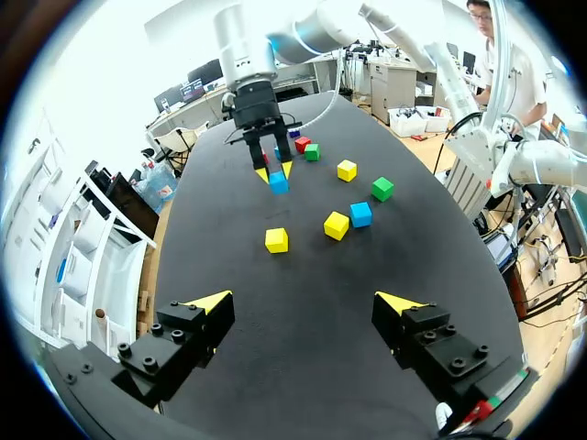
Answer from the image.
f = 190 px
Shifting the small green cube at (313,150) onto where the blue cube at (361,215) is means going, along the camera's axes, 71 millimeters to the right, 161 millimeters down and 130 millimeters back.
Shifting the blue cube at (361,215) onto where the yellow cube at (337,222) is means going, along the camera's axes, 41 millimeters to the left, 11 millimeters down and 1 millimeter forward.
